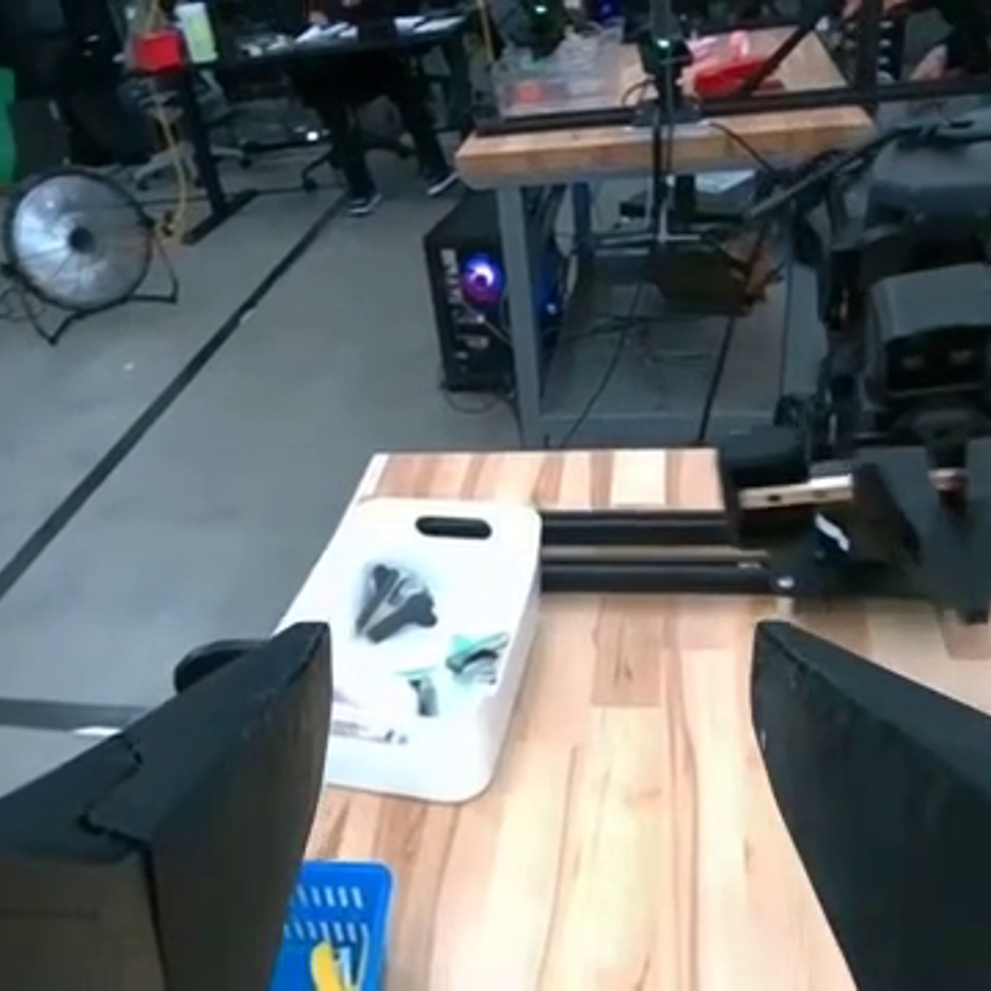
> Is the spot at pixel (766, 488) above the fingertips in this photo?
Yes.
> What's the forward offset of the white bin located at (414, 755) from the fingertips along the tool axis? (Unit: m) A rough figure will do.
Estimated 0.32 m.
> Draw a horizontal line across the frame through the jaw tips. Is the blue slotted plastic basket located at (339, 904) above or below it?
The blue slotted plastic basket located at (339, 904) appears below the jaw tips in the frame.
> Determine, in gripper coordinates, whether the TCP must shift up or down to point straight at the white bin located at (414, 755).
Go down.
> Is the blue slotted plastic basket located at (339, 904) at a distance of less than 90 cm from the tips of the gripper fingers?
Yes
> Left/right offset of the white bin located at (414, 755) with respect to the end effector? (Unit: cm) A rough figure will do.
4 cm to the left or so.
